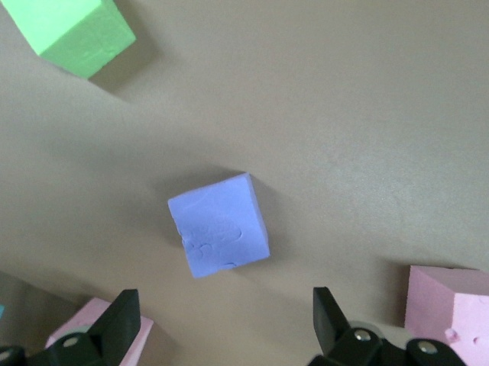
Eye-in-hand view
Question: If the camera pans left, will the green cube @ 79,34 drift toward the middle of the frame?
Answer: Yes.

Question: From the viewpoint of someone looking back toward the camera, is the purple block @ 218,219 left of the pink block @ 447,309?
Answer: No.

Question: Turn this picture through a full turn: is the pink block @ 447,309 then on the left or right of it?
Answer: Right.

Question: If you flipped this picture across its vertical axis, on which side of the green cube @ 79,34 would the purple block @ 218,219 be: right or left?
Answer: Left.

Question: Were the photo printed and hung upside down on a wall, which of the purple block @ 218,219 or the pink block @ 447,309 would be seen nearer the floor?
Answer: The purple block.

